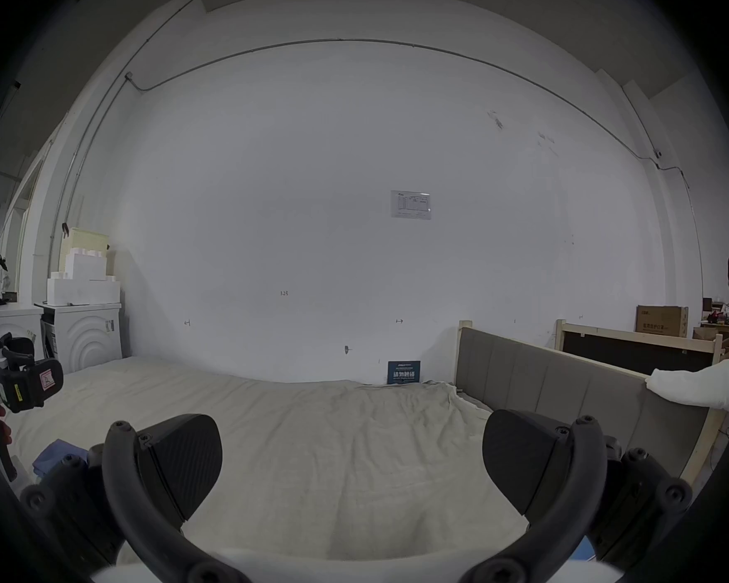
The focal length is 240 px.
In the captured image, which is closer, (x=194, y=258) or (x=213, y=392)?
(x=213, y=392)

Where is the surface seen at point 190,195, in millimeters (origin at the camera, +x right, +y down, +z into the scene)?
(-1107, -624, 1163)

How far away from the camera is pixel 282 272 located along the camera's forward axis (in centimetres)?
118.8

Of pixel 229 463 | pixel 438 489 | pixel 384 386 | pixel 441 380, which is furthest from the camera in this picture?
pixel 441 380

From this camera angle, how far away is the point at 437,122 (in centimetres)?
125.6

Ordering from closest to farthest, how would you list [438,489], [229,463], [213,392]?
[438,489], [229,463], [213,392]

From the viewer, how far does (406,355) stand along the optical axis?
3.967 feet

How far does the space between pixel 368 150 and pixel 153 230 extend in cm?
151.7

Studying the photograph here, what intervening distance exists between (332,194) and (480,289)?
38.54 inches

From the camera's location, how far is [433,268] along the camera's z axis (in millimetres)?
1230

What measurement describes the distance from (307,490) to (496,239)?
1465 mm

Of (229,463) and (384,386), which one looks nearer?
(229,463)

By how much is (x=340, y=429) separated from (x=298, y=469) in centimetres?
23.3

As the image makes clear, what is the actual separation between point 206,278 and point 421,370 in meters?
1.32

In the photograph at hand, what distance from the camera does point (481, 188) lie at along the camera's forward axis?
1.26 meters

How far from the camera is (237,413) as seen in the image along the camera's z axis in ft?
2.31

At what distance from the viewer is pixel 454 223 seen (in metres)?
1.24

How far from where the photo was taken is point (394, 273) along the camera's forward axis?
1.22 metres

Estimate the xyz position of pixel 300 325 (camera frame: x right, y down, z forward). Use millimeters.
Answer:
(-333, 177, 1185)

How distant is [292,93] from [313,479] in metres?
2.02

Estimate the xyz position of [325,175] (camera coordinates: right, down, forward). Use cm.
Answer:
(-21.4, -65.2, 121.2)

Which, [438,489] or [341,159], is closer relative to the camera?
[438,489]

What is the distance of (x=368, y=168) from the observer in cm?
122.6
